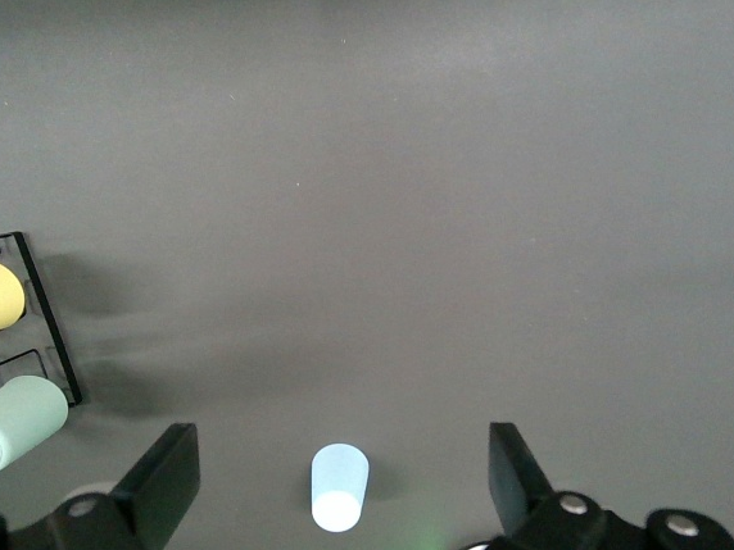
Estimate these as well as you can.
- How far are the point at column 484, row 541 and the blue cup near column 339, row 487 from each other (m)?
- ~0.267 m
- Let me know whether the blue cup near column 339, row 487 is farther from the camera than 0.26 m. Return a boolean.
- true
- depth check: the point at column 716, row 455 beyond the point at column 293, row 201? Return a boolean.
- true
- Which has the larger distance to the camera, the point at column 442, row 249 or the point at column 484, row 541?
- the point at column 484, row 541
- Give me the range from the camera to the point at column 673, row 81. [m]
- ~0.536 m
- By what amount is the point at column 14, row 349 deeper than the point at column 16, row 75 (m)?
- ~0.088 m
